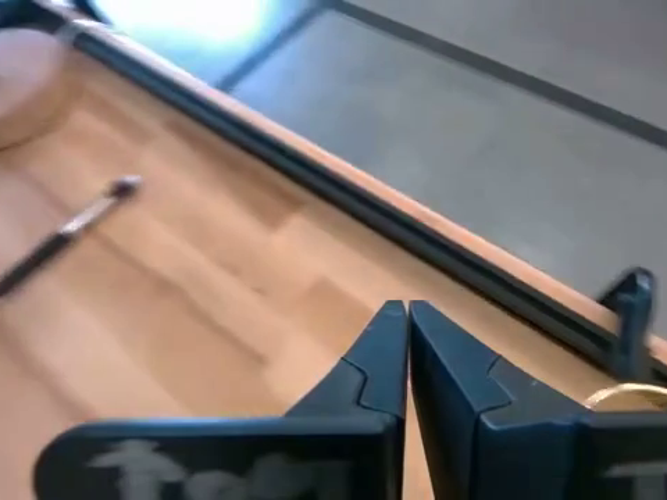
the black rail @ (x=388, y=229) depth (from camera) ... 339 millimeters
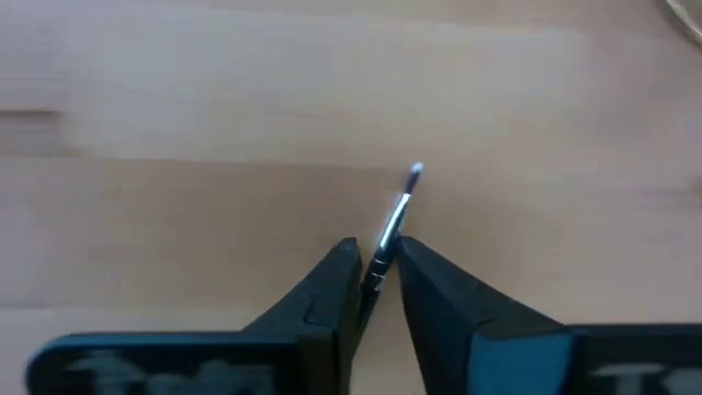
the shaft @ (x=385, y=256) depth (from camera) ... 102 millimeters
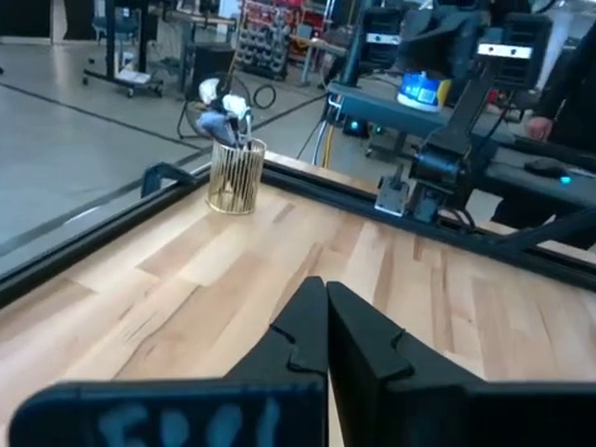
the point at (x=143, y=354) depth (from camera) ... 341 millimeters
